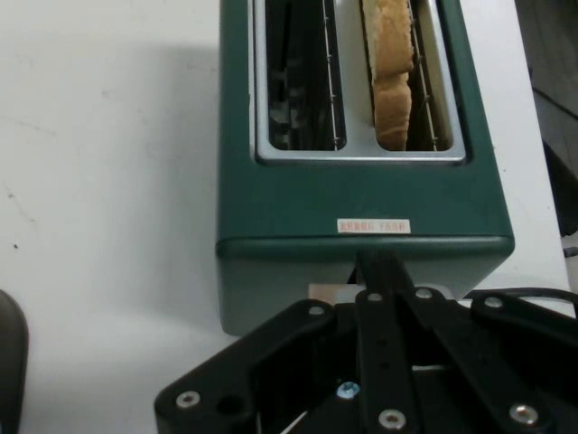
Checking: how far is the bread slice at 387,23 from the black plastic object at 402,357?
14.6 cm.
